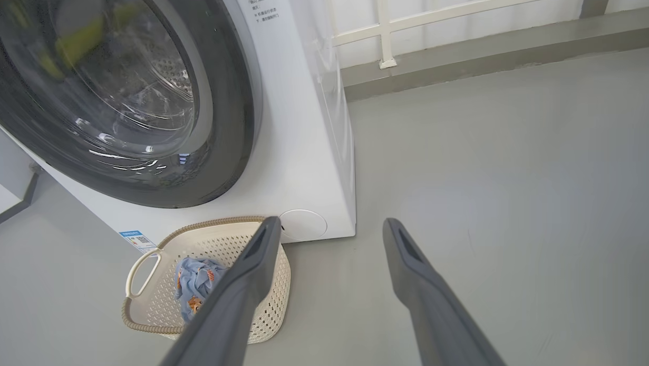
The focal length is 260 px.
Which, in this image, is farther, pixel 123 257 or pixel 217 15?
pixel 123 257

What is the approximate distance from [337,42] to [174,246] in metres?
1.03

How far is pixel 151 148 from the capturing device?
479 millimetres

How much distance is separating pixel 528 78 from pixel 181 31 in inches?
43.93

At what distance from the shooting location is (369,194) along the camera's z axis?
704mm

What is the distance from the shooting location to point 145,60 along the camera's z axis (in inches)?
15.95

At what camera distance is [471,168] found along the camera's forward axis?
0.67 metres

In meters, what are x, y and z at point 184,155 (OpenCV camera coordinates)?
(-0.234, -0.047, 0.438)

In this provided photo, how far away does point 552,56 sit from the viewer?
965mm

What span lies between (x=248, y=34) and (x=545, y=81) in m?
1.04

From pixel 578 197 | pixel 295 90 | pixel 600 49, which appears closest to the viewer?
pixel 295 90

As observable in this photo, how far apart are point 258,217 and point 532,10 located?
1434mm

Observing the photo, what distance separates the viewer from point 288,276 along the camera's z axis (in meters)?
0.54

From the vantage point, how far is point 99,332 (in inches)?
23.42

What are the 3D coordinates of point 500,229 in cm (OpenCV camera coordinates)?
(35.5, 9.3, 52.3)

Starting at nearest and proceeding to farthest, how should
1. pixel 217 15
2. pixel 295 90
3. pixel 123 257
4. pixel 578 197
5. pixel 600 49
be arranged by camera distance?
pixel 217 15 < pixel 295 90 < pixel 578 197 < pixel 123 257 < pixel 600 49

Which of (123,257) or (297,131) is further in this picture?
(123,257)

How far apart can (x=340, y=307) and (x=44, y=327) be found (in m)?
0.80

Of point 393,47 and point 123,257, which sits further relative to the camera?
point 393,47

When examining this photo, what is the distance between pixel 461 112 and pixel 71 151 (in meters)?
1.02

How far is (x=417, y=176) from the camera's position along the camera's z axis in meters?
0.70

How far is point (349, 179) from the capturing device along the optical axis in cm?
61.0

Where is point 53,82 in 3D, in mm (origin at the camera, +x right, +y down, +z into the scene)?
(-450, -167, 413)
